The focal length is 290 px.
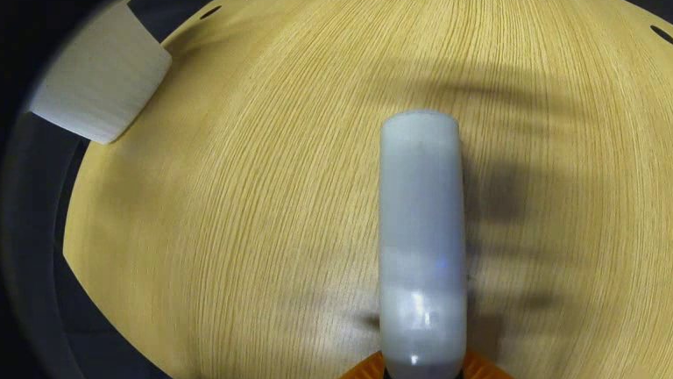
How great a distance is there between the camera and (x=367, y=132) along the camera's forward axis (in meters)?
0.167

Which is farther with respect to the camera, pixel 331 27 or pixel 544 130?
pixel 331 27

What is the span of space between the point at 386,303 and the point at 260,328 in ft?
0.313

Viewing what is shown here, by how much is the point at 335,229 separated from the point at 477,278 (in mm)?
82

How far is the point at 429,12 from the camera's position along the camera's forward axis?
191mm

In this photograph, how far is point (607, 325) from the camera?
3.27 inches

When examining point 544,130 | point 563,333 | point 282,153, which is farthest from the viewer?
point 282,153

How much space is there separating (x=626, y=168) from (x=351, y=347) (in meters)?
0.214

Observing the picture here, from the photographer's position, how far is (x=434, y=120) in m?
0.110

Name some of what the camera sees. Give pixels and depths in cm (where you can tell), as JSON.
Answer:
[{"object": "white ribbed container", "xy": [100, 82]}, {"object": "pale yellow wooden tabletop", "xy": [587, 192], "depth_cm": 11.3}]

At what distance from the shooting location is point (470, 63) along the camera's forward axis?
162 mm

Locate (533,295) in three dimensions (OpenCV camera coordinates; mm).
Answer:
(99, 61, 108)

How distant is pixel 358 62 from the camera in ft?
0.618

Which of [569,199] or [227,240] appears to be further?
[227,240]

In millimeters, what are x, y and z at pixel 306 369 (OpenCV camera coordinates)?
(-26, 117, 135)

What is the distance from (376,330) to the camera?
0.131 metres

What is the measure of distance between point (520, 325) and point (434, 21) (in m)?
0.256

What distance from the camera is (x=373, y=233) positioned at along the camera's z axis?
0.147m
